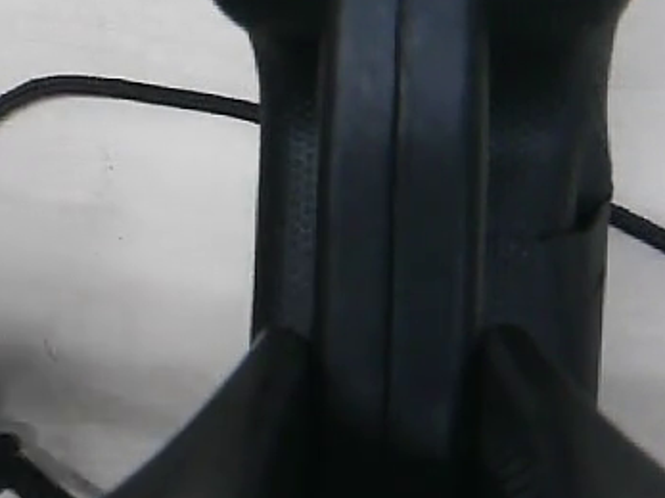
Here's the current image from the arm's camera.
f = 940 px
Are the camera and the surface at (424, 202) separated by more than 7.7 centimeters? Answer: yes
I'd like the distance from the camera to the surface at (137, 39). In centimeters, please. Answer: The surface at (137, 39) sits about 35.5 centimeters away.
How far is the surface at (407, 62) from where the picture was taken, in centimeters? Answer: The depth is 10.7 centimeters.
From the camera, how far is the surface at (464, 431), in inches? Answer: Its depth is about 4.3 inches.
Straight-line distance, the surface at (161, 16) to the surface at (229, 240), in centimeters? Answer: Straight line: 8.9 centimeters.
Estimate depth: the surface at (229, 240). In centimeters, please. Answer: Close to 34.5 centimeters.
